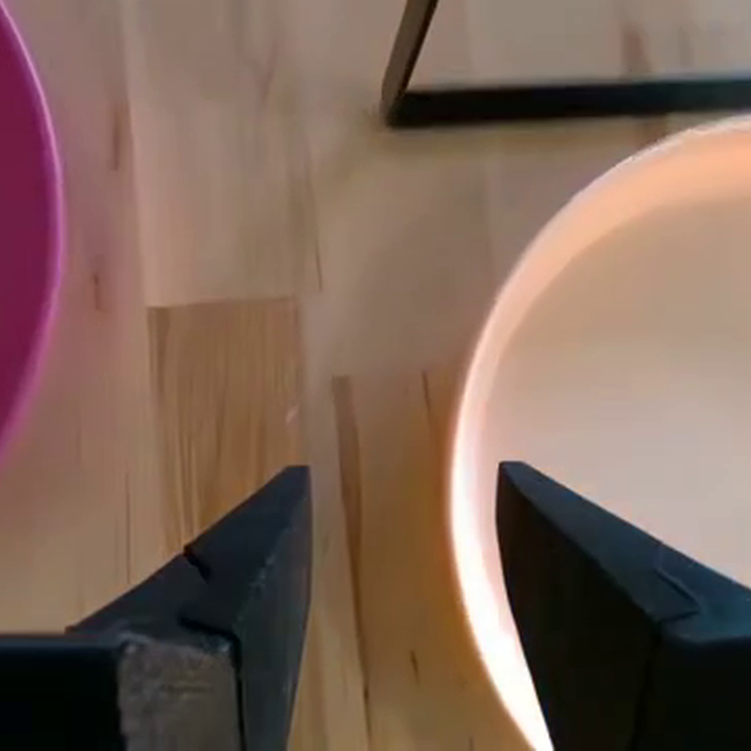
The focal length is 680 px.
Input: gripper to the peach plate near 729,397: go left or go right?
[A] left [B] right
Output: B
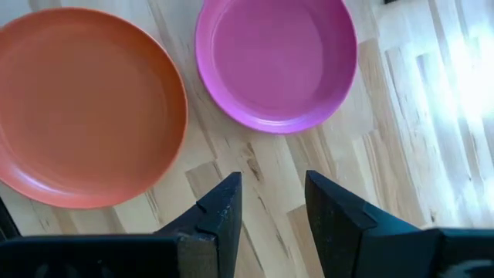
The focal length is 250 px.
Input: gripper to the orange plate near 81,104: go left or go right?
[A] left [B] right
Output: A
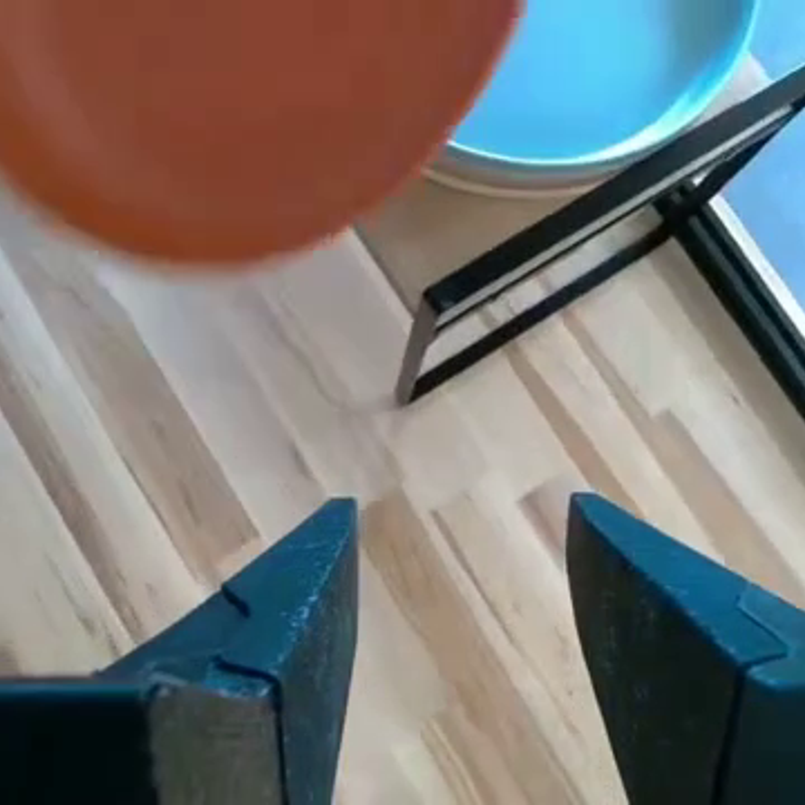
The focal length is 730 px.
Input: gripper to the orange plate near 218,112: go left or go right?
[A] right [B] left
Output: B
